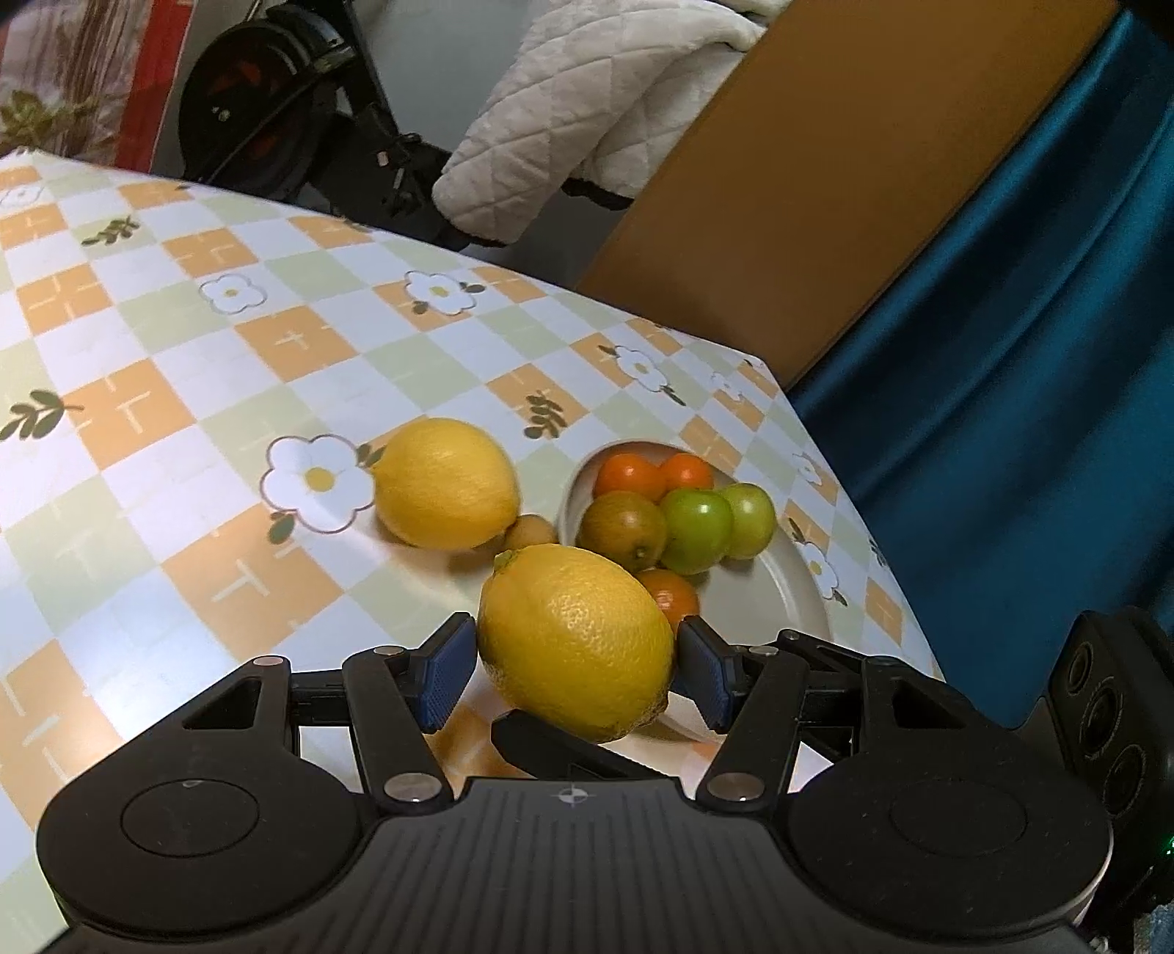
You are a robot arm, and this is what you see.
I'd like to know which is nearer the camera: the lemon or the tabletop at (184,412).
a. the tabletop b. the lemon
b. the lemon

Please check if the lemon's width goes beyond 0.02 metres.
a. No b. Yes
b. Yes

